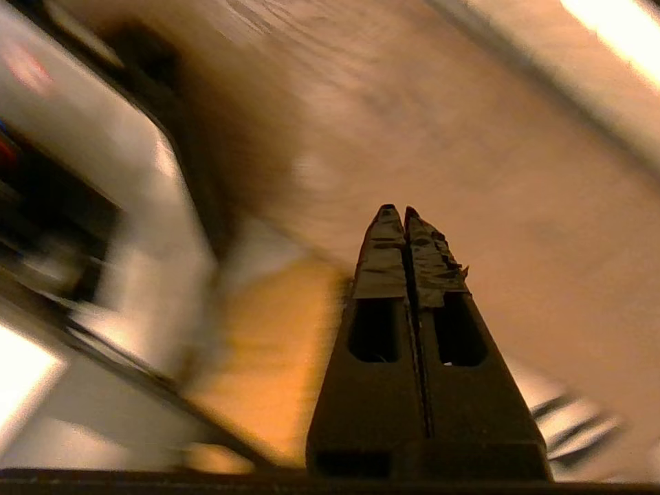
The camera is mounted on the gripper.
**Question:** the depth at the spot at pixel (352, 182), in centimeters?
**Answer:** 64.8 cm

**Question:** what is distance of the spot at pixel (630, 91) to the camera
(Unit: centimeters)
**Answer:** 54.7 cm

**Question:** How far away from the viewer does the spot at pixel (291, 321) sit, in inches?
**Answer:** 29.7 in

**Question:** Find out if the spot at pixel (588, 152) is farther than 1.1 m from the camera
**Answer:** no

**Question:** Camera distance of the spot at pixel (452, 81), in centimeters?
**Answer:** 57.5 cm

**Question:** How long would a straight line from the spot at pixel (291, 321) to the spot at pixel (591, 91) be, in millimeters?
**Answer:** 559 mm

